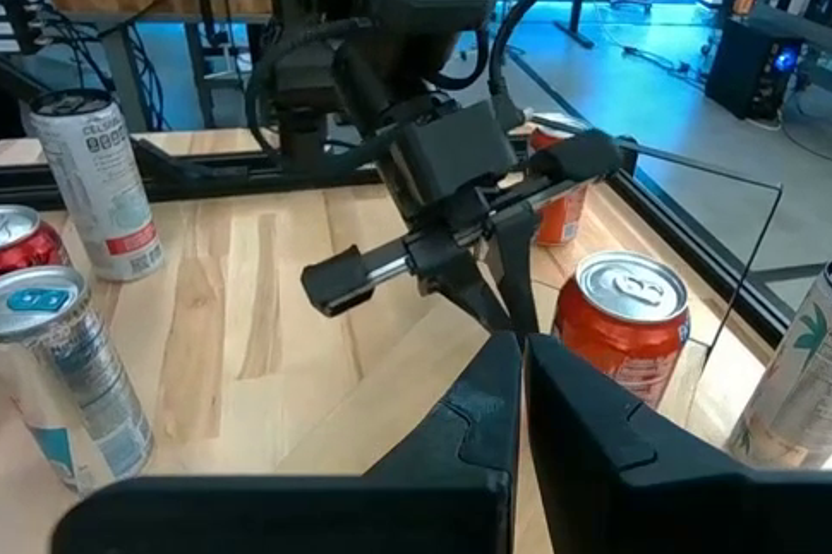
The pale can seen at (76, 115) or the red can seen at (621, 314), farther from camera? the pale can
